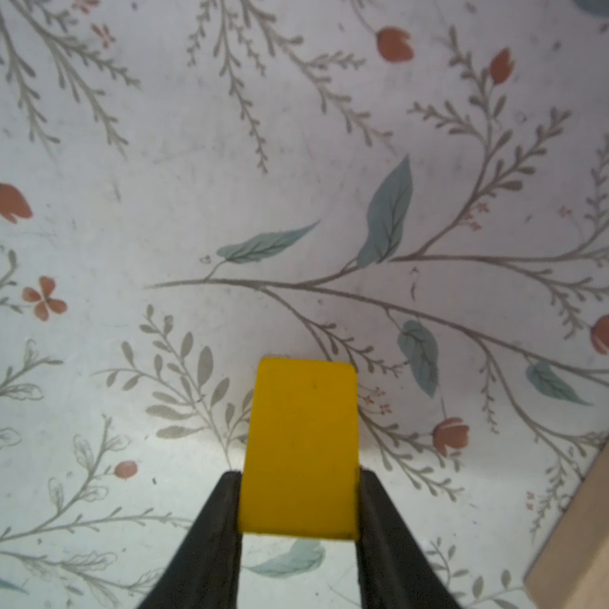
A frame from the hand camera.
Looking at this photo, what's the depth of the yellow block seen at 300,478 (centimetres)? Approx. 8.5 cm.
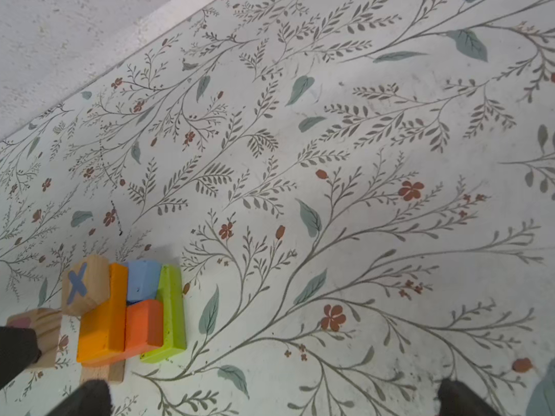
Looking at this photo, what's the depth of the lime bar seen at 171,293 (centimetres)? Approx. 25.3 cm.
